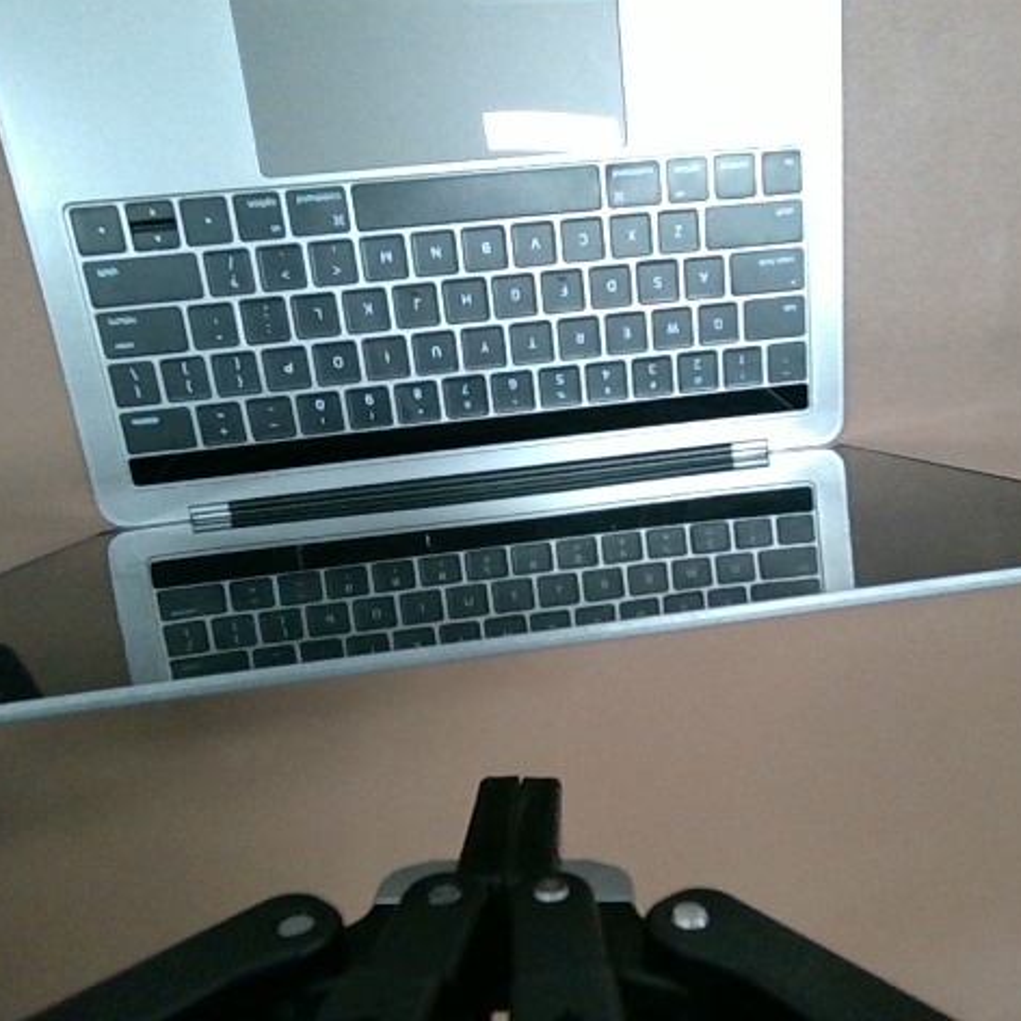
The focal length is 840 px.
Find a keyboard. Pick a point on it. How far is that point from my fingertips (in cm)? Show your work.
Where the fingertips would meet: pixel (520, 827), depth: about 16.4 cm
Keyboard: pixel (366, 308), depth: about 31.6 cm
Forward = object depth - fingertip depth = 31.6 - 16.4 = 15.2 cm
Right of the fingertips: about -6.8 cm
Down from the fingertips: about -13.9 cm
Total distance = sqrt(forward^2 + right^2 + down^2) = sqrt(15.2^2 + (-6.8)^2 + (-13.9)^2) = 21.7 cm
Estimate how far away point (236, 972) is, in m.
0.099
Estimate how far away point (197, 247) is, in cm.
30.3
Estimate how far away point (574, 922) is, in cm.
10.8
